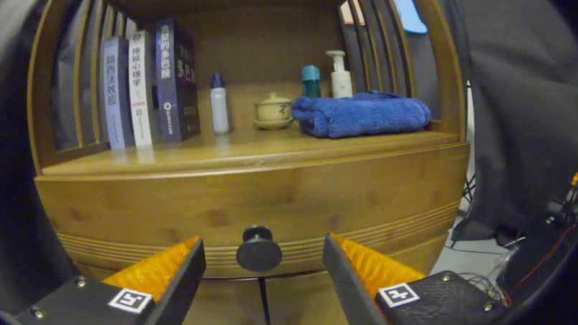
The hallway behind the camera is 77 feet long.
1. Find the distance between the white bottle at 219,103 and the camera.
422 mm or so.
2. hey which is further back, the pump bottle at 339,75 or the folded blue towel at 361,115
The pump bottle, it's more distant.
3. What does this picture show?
A gripper with two orange-lined fingers faces a wooden cabinet whose shelf holds books, bottles, a small lidded pot and a blue towel.
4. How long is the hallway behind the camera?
The hallway is 77 feet long.
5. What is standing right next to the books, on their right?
A white bottle with a dark blue cap
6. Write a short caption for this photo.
A gripper reaches toward the dark knob of a wooden cabinet.
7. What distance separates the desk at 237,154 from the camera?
The depth is 212 mm.
